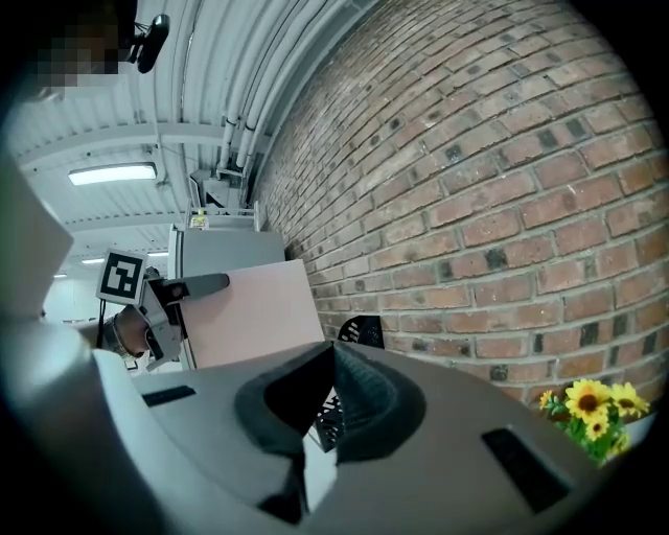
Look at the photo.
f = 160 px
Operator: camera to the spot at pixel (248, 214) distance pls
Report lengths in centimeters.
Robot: 128.0
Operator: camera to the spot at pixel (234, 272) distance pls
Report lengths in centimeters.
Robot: 24.6
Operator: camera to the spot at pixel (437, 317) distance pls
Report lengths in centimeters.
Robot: 31.1
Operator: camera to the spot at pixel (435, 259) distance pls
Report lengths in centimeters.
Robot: 31.2
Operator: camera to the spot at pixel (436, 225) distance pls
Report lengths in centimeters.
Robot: 30.3
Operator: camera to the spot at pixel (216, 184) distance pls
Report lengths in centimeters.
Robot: 150.4
